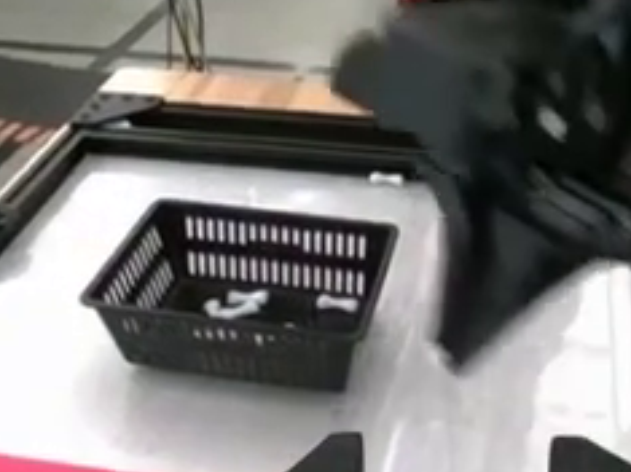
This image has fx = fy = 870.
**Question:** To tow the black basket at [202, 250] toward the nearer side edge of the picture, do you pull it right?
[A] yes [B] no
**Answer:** [B]

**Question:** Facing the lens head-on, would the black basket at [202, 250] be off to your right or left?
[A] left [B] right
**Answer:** [B]

